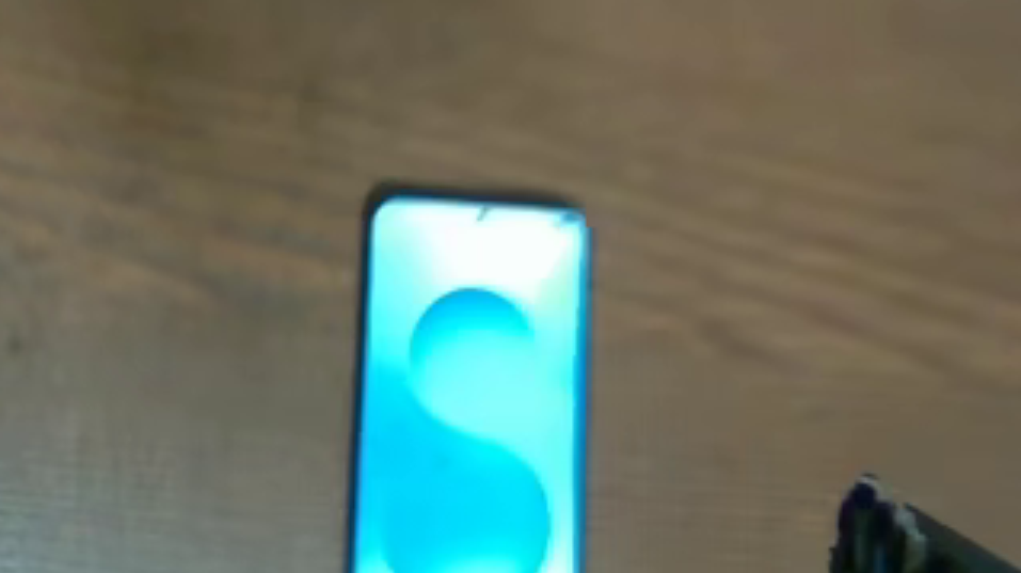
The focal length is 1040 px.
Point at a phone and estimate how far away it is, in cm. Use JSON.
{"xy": [468, 408], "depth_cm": 33.4}
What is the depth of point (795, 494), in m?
0.366
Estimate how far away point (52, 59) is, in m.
0.326
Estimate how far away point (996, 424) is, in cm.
38.9
